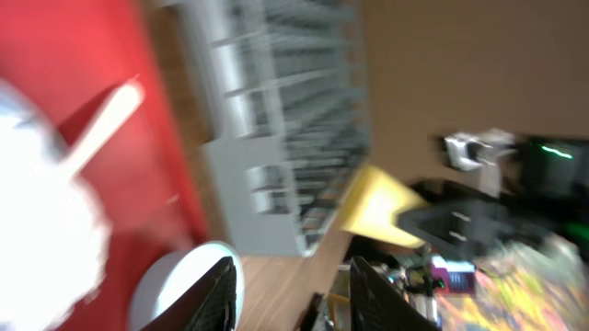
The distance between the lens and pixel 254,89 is 31.7 centimeters.
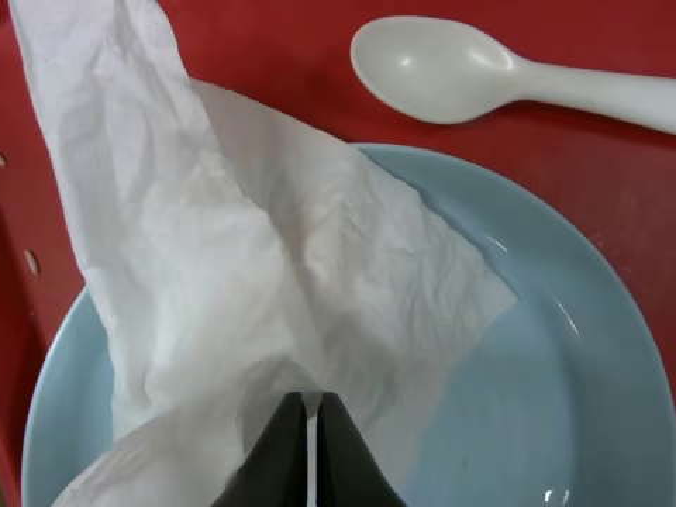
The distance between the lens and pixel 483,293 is 14.2 centimeters.
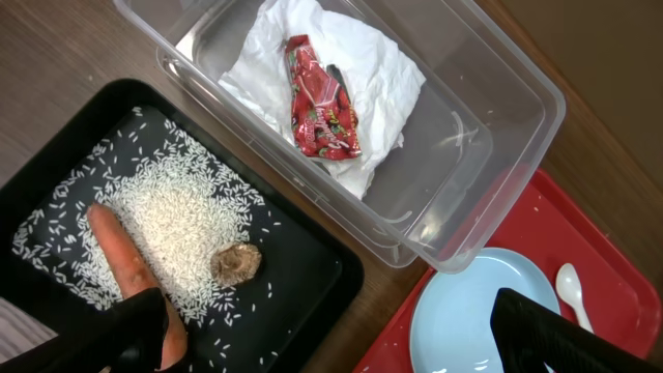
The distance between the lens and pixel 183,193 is 30.4 centimeters.
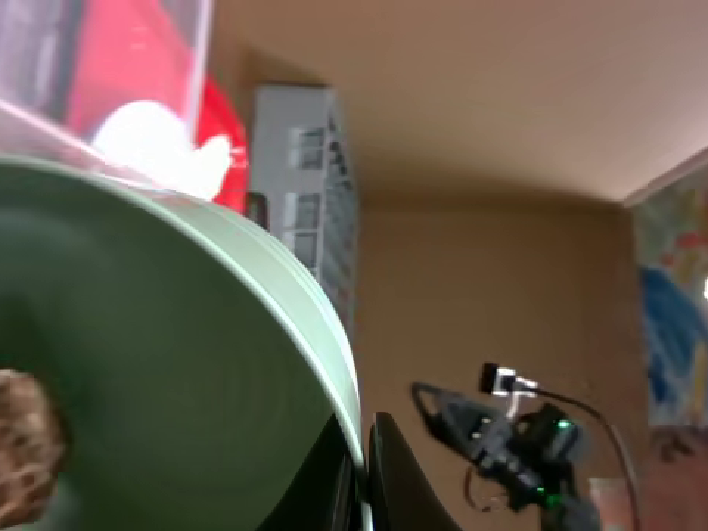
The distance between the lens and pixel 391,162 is 92.4 centimeters.
